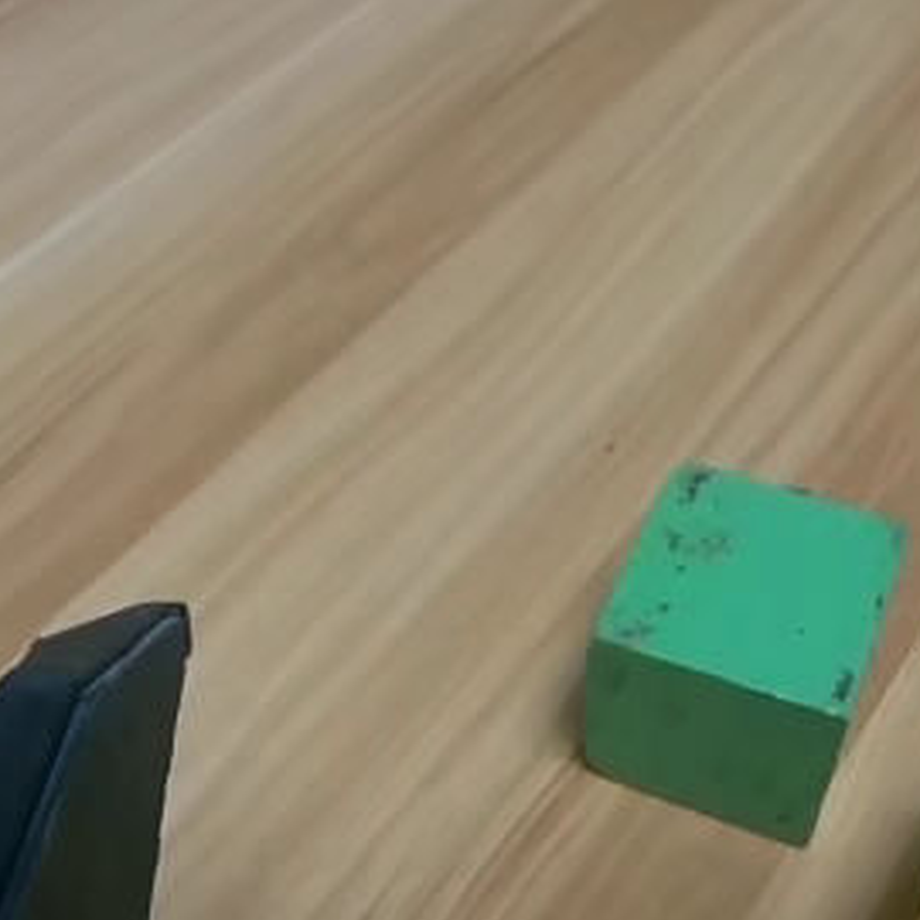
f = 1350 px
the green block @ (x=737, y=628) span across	4 centimeters
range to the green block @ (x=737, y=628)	20 centimeters
